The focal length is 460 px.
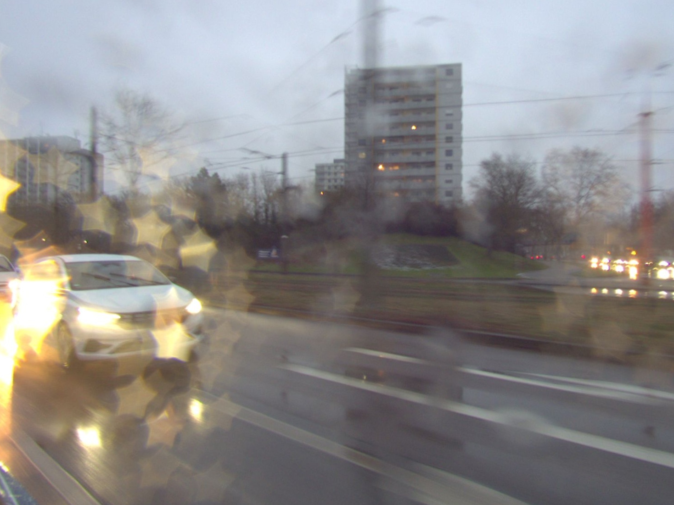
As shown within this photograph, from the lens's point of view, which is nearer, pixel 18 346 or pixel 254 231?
pixel 18 346

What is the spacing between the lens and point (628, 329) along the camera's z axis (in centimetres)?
778

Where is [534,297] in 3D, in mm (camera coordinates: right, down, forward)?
(7563, 1698, 17160)

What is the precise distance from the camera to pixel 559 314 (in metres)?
10.6

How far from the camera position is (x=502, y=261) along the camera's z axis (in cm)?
5132

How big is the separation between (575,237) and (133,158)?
74885 millimetres

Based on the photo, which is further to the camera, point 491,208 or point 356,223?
point 356,223

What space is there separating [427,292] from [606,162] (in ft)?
213

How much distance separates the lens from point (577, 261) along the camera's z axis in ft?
210

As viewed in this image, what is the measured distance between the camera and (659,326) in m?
8.26

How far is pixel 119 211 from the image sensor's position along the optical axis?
50310 millimetres

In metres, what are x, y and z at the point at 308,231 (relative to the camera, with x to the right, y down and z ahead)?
(-3.02, -2.21, 49.64)

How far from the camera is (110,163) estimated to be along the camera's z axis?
1934 cm

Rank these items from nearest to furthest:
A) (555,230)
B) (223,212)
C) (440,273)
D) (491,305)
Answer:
(491,305) < (440,273) < (223,212) < (555,230)

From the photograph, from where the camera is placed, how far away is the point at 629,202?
68.1m

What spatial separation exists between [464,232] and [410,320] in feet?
165

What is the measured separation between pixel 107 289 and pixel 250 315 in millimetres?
4641

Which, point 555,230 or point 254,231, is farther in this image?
point 555,230

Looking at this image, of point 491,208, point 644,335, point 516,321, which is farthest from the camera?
point 491,208

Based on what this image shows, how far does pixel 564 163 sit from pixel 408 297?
6901 centimetres

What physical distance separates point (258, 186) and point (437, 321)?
2661 inches

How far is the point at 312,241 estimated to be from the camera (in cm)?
5774

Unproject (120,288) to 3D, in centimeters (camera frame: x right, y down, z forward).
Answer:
(-346, 56, 757)
